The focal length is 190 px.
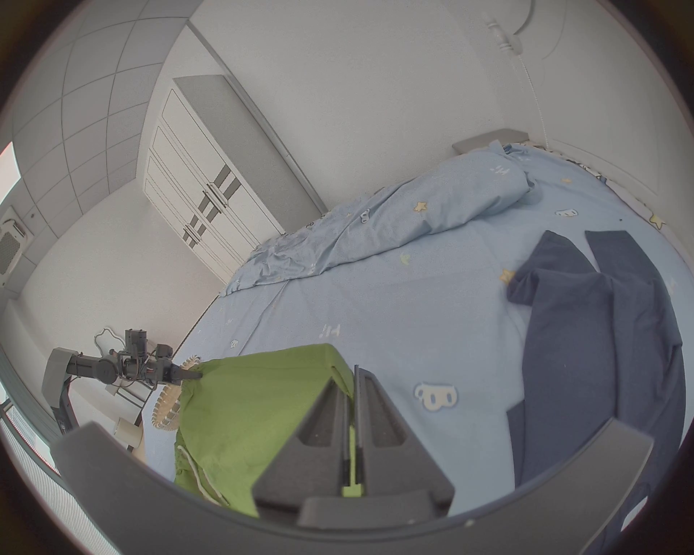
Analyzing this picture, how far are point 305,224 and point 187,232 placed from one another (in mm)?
1471

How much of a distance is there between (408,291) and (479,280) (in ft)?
0.408

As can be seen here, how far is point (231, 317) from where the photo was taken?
0.737 m

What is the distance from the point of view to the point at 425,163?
1126 millimetres

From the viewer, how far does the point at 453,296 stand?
0.271 meters

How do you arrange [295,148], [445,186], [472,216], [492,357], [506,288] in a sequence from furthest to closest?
[295,148]
[445,186]
[472,216]
[506,288]
[492,357]

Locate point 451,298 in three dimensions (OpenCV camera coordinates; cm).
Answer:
(16.6, 3.2, 27.0)

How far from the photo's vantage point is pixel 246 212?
4.118 ft

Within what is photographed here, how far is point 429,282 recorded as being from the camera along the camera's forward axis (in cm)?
32.1

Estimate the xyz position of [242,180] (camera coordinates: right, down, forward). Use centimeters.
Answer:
(-69.5, -65.2, 106.9)

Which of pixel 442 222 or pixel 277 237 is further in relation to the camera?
pixel 277 237

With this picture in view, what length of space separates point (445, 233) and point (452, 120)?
1.112m

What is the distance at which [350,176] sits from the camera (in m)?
1.374

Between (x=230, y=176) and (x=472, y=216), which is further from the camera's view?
(x=230, y=176)

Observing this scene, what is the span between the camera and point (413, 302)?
308mm

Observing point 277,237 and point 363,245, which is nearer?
point 363,245

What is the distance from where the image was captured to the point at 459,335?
222 mm

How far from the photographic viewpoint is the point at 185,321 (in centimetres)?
238.9

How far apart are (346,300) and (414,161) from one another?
123.4 cm

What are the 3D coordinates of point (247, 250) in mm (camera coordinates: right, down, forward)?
(-893, -252, 1573)

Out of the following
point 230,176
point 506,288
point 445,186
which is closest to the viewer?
point 506,288

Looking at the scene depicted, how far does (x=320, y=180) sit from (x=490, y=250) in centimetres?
148.9

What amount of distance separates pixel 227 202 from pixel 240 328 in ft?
3.666
